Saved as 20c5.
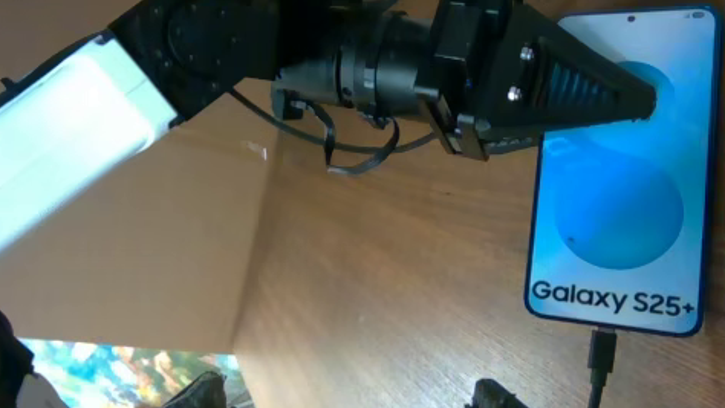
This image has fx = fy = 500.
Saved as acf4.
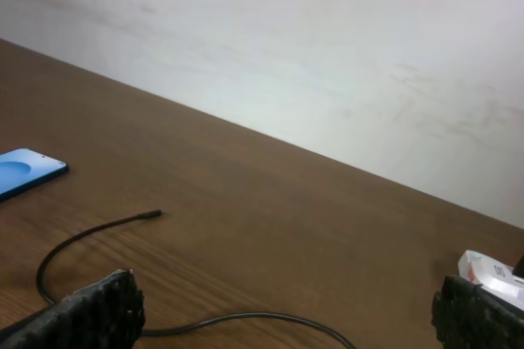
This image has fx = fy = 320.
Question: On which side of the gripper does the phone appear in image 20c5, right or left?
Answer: right

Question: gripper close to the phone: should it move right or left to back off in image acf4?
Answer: right

